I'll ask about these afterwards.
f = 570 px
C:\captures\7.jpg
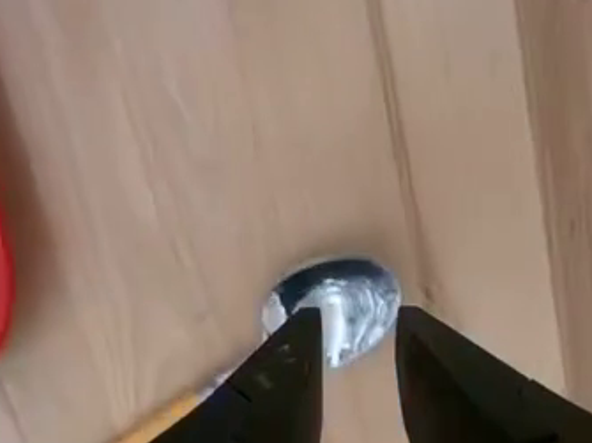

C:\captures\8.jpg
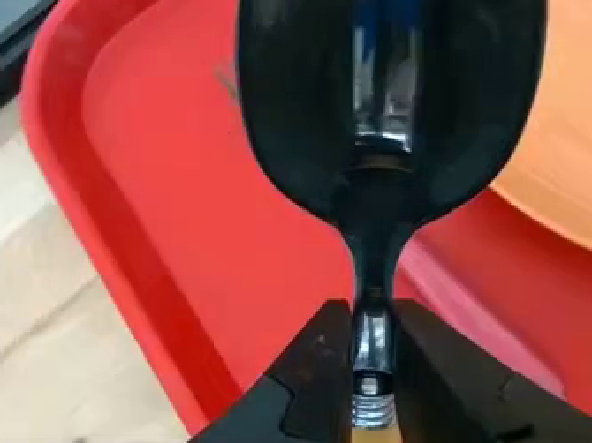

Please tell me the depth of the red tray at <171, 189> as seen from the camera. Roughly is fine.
28 centimeters
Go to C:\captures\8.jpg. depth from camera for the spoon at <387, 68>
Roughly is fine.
9 centimeters
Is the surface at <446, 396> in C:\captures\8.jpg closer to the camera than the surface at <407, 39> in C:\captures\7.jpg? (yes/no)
yes
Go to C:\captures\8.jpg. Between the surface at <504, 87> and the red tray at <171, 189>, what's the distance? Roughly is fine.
21 centimeters
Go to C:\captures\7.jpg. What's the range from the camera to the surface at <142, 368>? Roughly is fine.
25 centimeters
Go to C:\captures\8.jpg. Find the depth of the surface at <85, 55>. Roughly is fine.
31 centimeters
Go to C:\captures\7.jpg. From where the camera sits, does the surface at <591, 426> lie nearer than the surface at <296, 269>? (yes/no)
yes
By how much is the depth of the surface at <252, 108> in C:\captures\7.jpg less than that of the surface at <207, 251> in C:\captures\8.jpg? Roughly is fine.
5 centimeters
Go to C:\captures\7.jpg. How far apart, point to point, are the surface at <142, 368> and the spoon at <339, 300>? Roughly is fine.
10 centimeters
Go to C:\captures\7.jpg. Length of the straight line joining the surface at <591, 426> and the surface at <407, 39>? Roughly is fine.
17 centimeters
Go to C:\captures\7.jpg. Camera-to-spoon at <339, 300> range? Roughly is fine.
22 centimeters
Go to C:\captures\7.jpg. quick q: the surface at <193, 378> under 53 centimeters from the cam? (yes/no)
yes
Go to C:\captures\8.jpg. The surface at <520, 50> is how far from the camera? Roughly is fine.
9 centimeters
